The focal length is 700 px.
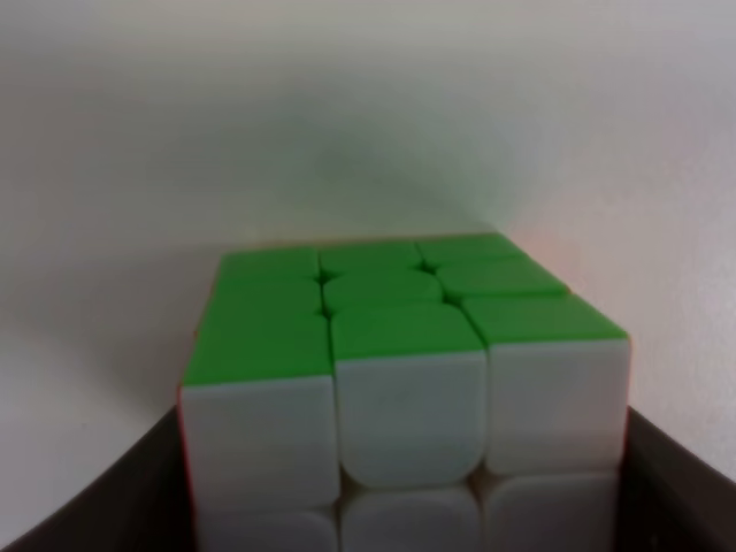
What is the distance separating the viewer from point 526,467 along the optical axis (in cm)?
9.0

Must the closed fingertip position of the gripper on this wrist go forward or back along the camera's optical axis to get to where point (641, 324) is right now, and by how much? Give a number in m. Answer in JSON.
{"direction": "forward", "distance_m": 0.022}

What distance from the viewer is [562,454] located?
0.294 feet

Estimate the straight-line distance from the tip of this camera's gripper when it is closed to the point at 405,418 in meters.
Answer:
0.04

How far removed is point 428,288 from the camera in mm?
104

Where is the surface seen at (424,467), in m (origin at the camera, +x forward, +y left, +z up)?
(0.087, -0.007, -0.023)

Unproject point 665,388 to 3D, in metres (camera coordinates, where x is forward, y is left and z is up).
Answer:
(0.147, -0.061, -0.023)

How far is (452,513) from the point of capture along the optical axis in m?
0.09

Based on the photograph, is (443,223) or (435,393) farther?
(443,223)

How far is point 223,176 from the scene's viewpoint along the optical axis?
0.437 feet

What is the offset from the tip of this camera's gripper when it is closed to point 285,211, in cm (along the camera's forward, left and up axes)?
(1.5, 2.0, 4.1)

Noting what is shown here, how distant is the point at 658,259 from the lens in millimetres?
138

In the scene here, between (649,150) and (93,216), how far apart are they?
0.347 feet

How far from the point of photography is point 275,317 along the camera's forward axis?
0.325 ft

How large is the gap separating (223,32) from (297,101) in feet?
0.06

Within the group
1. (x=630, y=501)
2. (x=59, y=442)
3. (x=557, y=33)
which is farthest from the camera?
(x=59, y=442)

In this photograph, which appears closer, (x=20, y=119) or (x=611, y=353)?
(x=611, y=353)

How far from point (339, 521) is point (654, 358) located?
0.08 metres

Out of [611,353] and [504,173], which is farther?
[504,173]

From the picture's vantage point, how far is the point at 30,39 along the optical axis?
0.413 ft

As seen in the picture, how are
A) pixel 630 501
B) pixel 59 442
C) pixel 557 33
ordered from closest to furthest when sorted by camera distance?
pixel 630 501 → pixel 557 33 → pixel 59 442

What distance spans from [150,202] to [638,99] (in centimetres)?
9.3

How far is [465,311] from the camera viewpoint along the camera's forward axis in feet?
0.31

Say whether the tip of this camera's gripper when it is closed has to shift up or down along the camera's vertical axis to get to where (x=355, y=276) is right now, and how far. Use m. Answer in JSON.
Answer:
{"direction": "up", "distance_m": 0.028}

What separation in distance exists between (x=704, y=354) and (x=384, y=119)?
8.1 cm

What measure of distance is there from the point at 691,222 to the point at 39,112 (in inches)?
4.88

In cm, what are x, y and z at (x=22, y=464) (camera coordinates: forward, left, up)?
(15.1, 7.5, -4.0)
